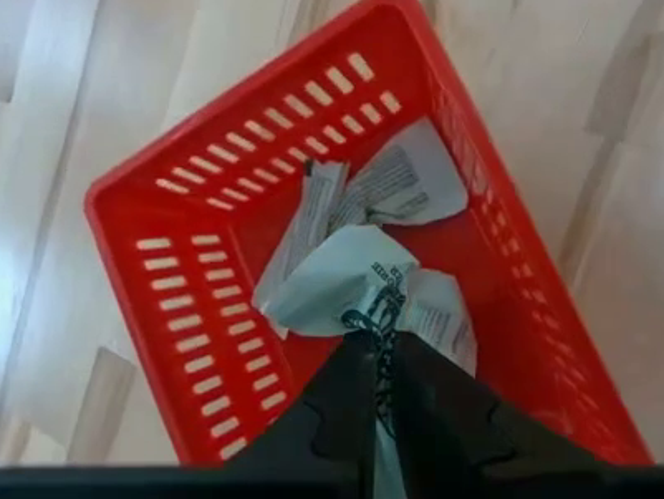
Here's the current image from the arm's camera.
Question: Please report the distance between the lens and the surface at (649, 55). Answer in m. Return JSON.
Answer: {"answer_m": 0.159}

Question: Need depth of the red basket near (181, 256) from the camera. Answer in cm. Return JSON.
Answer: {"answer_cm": 18.3}

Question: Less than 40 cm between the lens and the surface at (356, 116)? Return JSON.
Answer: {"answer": true}

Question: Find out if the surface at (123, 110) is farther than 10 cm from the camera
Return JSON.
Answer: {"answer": true}

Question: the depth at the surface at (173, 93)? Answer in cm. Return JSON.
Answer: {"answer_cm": 22.0}

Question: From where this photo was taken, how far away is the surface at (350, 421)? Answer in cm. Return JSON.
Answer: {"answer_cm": 6.8}

